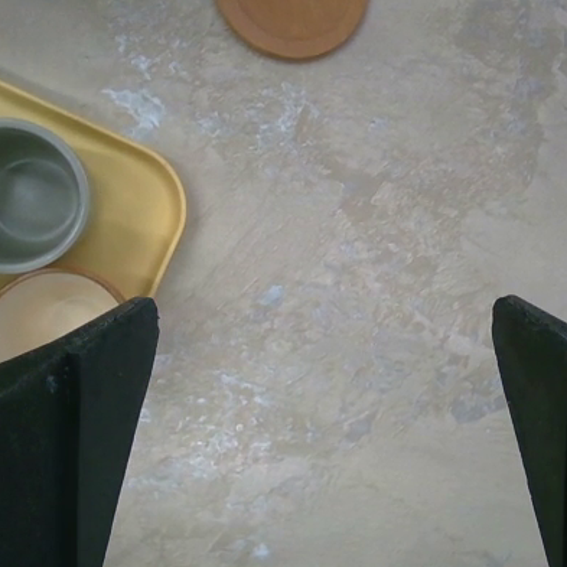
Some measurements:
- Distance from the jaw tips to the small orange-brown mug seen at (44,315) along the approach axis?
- Around 4.9 centimeters to go.
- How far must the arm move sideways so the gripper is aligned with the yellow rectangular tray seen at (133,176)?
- About 10.2 centimeters to the left.
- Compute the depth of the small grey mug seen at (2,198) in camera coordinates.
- The small grey mug seen at (2,198) sits about 27.9 centimeters away.
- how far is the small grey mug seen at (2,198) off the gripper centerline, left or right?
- Approximately 16.1 centimeters to the left.
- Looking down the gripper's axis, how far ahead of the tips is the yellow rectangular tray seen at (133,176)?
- 13.7 centimeters or so.
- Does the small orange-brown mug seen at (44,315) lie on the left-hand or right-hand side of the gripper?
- Easy: left.
